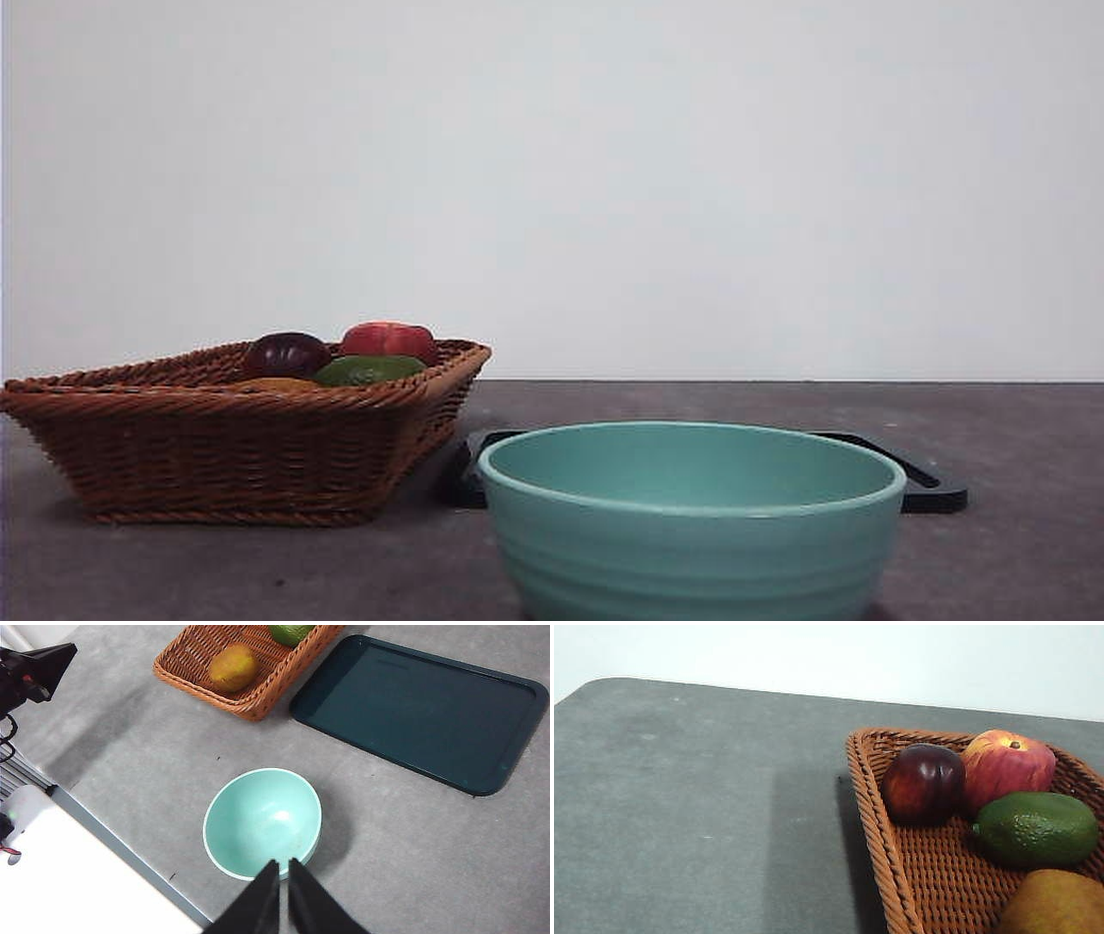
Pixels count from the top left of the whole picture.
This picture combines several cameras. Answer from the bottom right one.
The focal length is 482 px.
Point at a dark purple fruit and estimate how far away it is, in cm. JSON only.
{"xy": [923, 783], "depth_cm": 36.2}
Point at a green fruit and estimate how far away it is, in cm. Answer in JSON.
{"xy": [1035, 829], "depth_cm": 32.5}
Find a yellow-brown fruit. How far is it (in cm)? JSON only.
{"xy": [1056, 921], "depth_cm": 24.2}
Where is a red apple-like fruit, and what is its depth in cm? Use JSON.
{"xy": [1008, 766], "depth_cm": 36.2}
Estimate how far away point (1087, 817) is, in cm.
32.8
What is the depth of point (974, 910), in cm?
31.0
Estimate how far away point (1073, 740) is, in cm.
64.0
